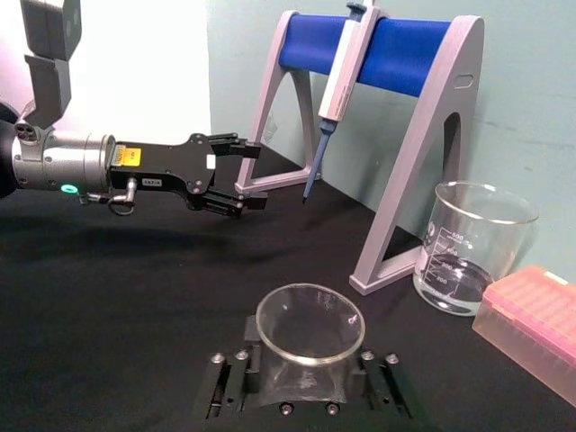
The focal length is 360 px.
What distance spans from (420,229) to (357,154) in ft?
0.523

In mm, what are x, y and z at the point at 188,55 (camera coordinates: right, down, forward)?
(-267, -443, 969)

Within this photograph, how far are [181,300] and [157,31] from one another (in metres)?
0.812

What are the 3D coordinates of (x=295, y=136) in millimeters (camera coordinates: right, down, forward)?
(20, -162, 720)

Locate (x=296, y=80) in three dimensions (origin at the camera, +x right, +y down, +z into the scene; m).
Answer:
(0.017, -0.214, 0.558)

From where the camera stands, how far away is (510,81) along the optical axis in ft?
1.192

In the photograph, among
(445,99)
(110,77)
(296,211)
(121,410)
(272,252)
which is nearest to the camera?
(121,410)

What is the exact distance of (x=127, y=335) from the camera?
1.043 ft

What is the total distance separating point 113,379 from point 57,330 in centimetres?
8.4

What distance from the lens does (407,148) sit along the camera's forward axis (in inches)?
13.39

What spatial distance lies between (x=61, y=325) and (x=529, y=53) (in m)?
0.515

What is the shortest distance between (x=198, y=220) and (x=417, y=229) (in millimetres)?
313

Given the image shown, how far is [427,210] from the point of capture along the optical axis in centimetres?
48.9

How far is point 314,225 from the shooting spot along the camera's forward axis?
51.4 cm

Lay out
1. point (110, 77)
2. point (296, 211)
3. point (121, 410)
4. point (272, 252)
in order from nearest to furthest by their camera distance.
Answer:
point (121, 410)
point (272, 252)
point (296, 211)
point (110, 77)

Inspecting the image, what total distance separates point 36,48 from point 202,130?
0.880 metres

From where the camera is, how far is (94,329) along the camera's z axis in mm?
321

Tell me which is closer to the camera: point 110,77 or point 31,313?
point 31,313

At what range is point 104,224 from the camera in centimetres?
47.4

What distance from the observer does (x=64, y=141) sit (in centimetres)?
31.2

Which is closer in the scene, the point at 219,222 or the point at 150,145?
the point at 150,145

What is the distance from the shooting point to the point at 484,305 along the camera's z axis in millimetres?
336

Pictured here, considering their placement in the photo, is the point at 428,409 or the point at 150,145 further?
the point at 150,145
